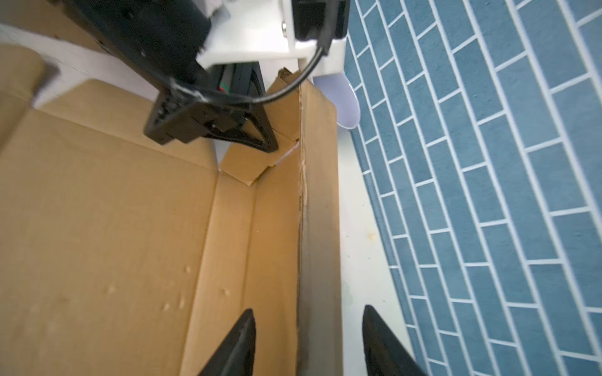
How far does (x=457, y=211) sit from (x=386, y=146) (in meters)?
0.184

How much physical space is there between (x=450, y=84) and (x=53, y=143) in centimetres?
53.3

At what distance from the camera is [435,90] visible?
396 mm

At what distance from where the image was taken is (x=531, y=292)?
329 mm

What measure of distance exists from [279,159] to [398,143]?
32.3 cm

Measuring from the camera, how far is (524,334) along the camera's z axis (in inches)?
13.38

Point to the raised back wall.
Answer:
(317,260)

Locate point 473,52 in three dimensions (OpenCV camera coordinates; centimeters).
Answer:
(27.6, -22.4, 35.0)

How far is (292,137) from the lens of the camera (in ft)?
0.690

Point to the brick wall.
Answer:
(488,195)

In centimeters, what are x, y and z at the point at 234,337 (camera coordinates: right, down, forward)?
(-2.6, 4.6, 7.5)

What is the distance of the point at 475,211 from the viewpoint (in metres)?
0.370

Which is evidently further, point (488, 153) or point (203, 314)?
point (488, 153)

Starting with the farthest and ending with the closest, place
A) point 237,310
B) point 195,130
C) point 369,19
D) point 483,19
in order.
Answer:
point 369,19 → point 483,19 → point 237,310 → point 195,130

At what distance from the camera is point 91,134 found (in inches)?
7.93

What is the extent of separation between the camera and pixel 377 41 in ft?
1.532

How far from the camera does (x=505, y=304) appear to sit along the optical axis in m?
0.354

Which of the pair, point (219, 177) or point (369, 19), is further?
point (369, 19)

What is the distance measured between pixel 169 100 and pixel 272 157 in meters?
0.109
